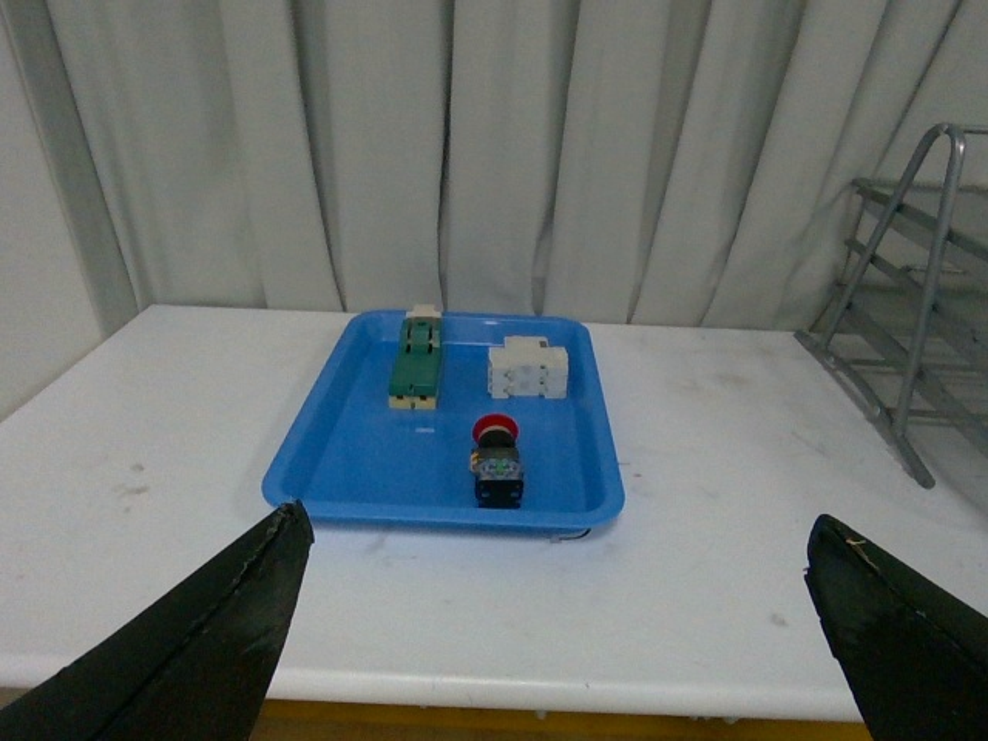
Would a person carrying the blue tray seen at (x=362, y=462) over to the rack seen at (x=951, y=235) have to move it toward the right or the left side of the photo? right
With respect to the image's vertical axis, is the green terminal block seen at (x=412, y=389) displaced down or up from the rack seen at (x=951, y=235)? down
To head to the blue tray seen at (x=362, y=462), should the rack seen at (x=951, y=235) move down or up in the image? down
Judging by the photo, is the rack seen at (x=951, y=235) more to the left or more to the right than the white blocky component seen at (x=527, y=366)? right
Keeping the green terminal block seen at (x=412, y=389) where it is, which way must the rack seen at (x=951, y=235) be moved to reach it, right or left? left
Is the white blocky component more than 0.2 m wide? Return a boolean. false
